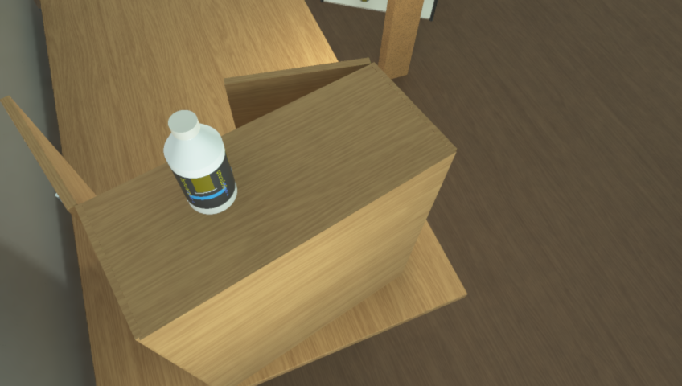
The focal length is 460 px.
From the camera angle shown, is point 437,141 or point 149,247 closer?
point 149,247

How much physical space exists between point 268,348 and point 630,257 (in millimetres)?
1740

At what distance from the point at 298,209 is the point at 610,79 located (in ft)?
8.14

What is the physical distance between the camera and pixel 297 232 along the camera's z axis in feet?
1.92

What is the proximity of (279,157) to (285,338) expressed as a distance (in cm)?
43.1

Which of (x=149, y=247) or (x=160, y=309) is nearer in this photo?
(x=160, y=309)

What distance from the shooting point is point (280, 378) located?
5.466 ft

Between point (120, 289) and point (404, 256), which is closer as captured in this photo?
point (120, 289)

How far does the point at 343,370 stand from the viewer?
1.69 meters

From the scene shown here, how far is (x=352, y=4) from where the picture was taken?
2.68 meters

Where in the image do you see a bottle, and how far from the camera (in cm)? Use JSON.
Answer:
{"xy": [199, 163], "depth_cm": 50.1}

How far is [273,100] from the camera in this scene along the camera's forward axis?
75.7 centimetres

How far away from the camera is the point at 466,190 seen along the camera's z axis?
2089 mm

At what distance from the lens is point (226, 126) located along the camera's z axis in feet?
4.29

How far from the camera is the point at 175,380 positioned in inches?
38.29

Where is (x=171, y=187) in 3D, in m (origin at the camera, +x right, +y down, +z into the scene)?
(-0.225, -0.007, 0.610)

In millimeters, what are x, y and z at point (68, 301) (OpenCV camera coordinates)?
(-630, 250, 1061)

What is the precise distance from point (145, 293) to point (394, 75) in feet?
6.73
